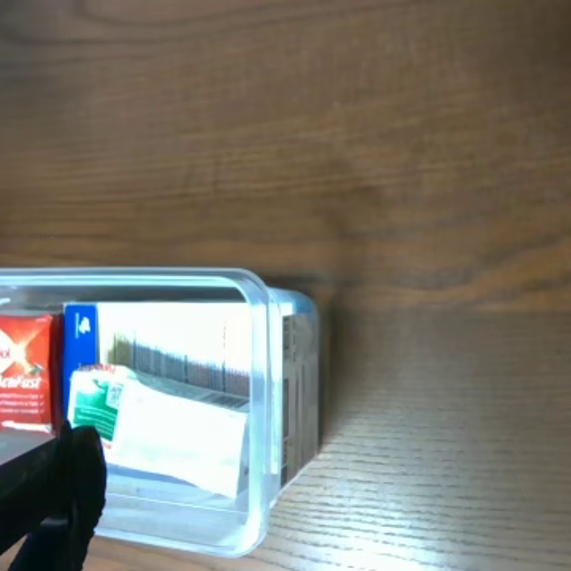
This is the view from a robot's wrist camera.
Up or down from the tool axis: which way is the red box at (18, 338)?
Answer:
Go down.
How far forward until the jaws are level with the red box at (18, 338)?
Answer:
8.3 inches along the approach axis.
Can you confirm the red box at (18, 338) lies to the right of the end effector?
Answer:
No
